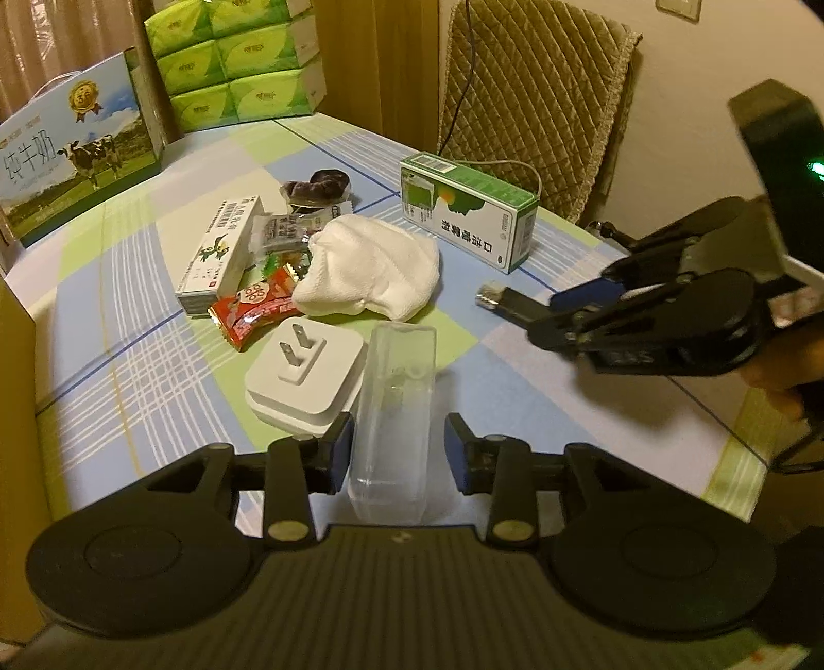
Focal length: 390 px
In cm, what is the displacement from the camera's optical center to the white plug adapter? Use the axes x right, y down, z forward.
(-5.0, 2.6, 19.3)
